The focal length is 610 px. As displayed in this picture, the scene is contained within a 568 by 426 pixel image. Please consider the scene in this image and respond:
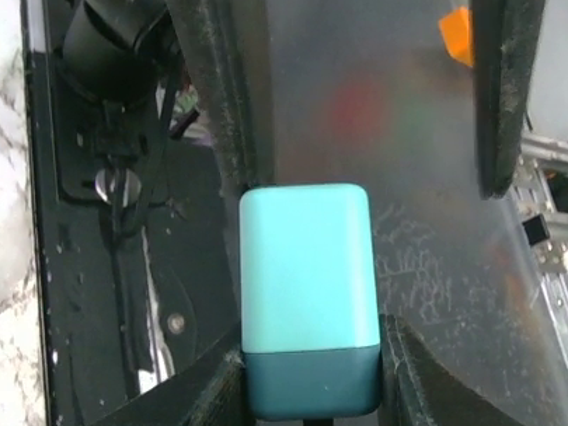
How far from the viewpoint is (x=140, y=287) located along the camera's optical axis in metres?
0.395

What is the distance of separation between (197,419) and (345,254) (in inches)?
1.81

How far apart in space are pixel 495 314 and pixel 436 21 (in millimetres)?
375

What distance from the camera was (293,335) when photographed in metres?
0.115

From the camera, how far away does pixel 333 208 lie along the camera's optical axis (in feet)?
0.388

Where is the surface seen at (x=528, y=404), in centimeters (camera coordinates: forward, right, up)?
(55.1, 23.4, -18.4)

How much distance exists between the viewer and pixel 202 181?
0.453 m

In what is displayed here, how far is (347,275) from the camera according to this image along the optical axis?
0.380 ft

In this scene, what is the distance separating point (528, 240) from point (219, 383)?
63.8 cm

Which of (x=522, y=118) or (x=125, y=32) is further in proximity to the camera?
(x=125, y=32)

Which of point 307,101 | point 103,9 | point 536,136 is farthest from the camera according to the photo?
point 536,136

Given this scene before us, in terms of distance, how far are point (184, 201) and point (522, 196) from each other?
1.410ft

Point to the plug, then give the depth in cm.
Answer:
(307, 287), 11.6 cm

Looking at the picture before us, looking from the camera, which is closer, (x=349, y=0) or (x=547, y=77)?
(x=349, y=0)

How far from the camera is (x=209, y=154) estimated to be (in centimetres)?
46.6

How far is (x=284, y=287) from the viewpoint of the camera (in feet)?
0.382

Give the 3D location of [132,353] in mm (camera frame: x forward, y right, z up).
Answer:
(375, -91, -86)

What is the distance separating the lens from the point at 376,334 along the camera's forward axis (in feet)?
0.380
